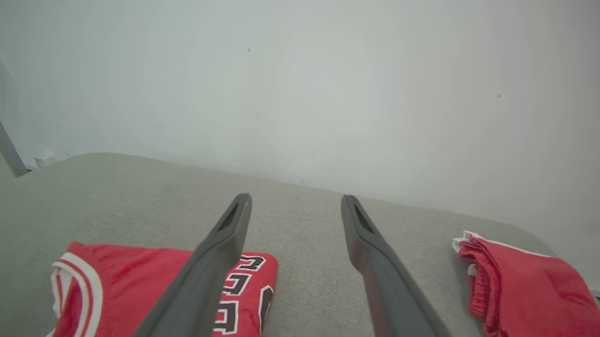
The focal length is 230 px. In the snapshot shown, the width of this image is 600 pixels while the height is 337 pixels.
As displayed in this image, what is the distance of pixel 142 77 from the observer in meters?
0.631

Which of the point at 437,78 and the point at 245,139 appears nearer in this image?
the point at 437,78

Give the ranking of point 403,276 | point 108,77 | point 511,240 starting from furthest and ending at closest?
point 108,77 > point 511,240 > point 403,276

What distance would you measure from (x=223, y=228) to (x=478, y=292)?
0.922 ft

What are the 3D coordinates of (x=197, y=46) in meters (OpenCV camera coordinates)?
(-0.249, -0.300, 0.556)

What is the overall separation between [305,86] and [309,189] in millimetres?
249

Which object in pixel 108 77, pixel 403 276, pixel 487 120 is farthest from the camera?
pixel 108 77

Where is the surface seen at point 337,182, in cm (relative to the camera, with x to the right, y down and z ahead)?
(10.6, 4.1, 62.2)

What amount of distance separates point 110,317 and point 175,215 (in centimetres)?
16.0

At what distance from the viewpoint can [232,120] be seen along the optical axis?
24.47 inches

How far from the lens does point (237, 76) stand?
0.565 m

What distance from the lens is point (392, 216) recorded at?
37.7cm

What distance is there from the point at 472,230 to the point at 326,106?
1.225 ft

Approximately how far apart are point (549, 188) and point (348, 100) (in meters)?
0.502

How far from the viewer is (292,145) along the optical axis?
0.609 m

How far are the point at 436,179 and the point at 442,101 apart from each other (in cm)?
18.5

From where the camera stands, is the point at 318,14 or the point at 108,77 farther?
the point at 108,77

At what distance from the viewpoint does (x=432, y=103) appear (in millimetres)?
486

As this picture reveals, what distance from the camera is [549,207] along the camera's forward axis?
0.511 m

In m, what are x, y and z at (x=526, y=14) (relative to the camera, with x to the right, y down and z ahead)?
(0.410, -0.277, 0.382)

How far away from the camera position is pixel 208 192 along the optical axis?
1.287ft

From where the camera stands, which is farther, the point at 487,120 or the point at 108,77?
the point at 108,77

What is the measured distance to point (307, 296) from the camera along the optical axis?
242 mm
